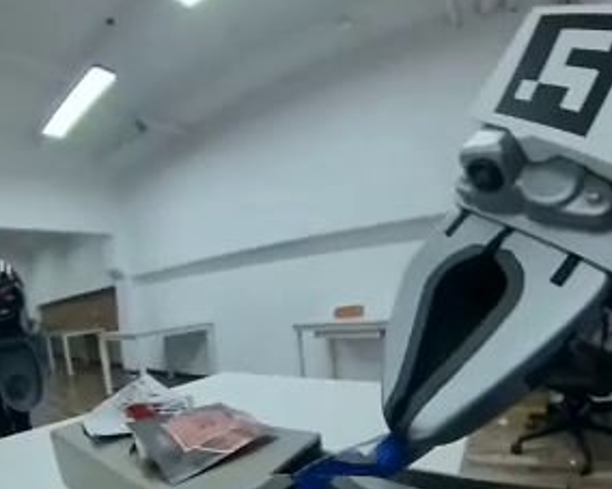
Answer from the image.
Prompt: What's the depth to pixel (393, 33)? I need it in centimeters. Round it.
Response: It's 260 cm away.

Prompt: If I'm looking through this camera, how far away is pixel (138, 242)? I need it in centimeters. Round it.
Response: Pixel (138, 242) sits about 427 cm away.

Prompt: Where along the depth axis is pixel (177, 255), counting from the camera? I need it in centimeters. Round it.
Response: Depth: 381 cm.

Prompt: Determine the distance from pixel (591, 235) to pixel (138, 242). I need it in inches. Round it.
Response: Somewhere around 189 in.

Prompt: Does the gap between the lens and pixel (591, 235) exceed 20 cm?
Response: No

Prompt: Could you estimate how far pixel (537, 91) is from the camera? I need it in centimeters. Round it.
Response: Maybe 11 cm.

